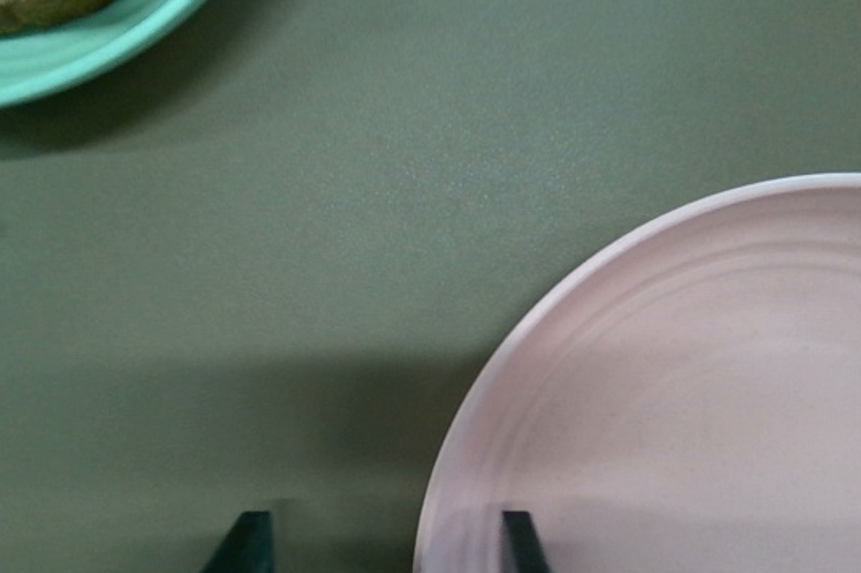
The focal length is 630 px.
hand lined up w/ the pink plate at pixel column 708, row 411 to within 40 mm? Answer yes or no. no
